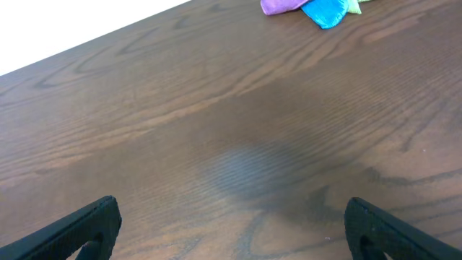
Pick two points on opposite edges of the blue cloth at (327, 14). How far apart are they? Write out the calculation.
Physical size: about 6.7 cm
Opposite edges: (307, 14), (345, 14)
Size in pixels = 345 - 307 = 38 px
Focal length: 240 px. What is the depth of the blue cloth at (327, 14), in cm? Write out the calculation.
Depth = focal length * physical size / size in pixels = 240 * 6.7 / 38 = 42.3 cm
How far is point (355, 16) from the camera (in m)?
0.43
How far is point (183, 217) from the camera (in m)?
0.29
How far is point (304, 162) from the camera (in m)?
0.29
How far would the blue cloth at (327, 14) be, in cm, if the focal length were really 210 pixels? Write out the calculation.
Depth = focal length * physical size / size in pixels = 210 * 6.7 / 38 = 37.0 cm
